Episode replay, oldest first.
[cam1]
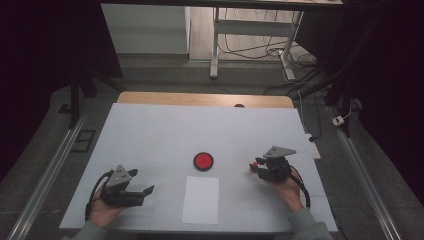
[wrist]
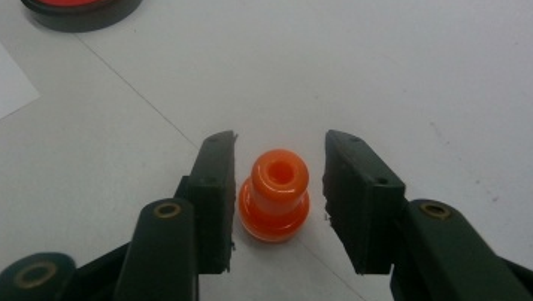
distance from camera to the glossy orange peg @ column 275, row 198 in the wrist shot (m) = 0.099
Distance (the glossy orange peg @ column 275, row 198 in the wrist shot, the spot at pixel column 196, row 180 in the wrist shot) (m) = 0.033
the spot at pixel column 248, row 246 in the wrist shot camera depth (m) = 0.126
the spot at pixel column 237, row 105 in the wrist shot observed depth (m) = 0.158
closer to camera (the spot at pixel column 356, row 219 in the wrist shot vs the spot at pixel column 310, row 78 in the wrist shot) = spot at pixel column 356, row 219 in the wrist shot
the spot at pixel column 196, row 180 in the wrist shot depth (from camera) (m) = 0.073
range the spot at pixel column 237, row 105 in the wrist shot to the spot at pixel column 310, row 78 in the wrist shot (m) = 0.041
